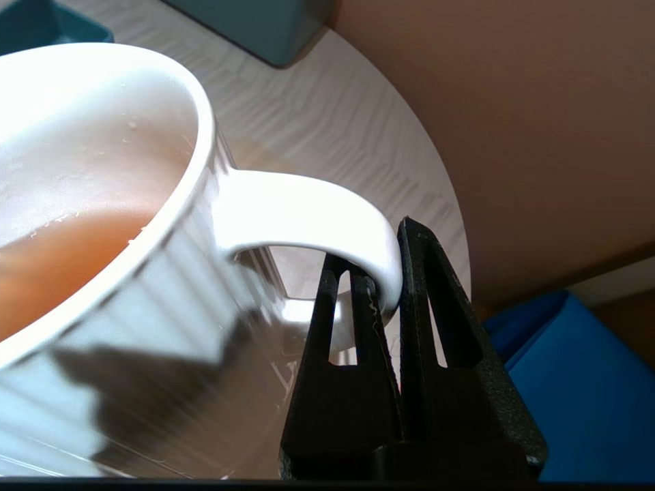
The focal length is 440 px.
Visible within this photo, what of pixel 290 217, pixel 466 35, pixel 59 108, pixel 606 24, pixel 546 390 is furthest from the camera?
pixel 546 390

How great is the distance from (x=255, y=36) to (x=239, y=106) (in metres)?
0.069

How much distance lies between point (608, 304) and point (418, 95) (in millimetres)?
406

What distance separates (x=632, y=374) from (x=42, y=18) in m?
0.771

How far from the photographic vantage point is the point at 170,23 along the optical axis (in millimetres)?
420

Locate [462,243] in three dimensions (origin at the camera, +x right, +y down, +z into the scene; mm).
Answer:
(127, -2, 403)

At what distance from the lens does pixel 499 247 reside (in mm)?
671

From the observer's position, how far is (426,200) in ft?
1.359

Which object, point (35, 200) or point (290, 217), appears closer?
point (290, 217)

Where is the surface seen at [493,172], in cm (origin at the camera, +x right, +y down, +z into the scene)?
(21.6, -9.5, 55.9)

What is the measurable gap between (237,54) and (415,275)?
1.295ft

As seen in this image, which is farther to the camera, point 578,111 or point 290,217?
point 578,111

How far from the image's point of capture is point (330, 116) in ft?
1.403

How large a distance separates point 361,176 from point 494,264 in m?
0.403

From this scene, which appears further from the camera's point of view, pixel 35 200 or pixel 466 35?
pixel 466 35

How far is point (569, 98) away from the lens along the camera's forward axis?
431 millimetres

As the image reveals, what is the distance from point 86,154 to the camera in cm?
12.7

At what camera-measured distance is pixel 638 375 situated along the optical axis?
0.576 m

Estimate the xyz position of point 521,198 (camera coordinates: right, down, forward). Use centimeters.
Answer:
(25.9, -6.3, 57.0)

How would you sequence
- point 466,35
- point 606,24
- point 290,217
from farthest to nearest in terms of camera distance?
point 466,35 > point 606,24 > point 290,217

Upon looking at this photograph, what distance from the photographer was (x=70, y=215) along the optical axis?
0.136m

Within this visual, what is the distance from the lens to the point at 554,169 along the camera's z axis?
50.9 cm

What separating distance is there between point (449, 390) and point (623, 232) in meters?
0.580
